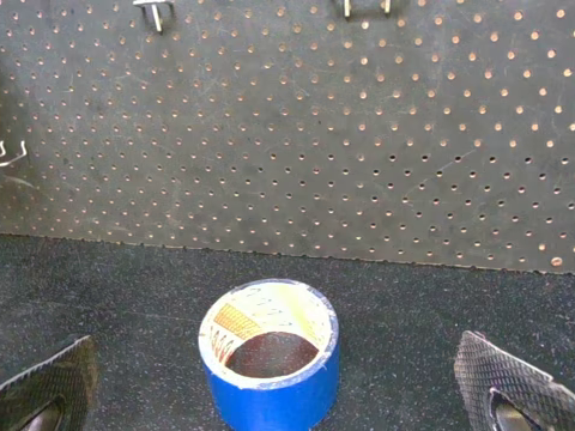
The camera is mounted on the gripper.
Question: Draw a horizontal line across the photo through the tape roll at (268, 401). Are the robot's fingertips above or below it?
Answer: Above.

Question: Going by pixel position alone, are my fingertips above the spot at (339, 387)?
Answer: Yes.

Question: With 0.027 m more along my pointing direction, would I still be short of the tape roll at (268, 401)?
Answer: Yes.

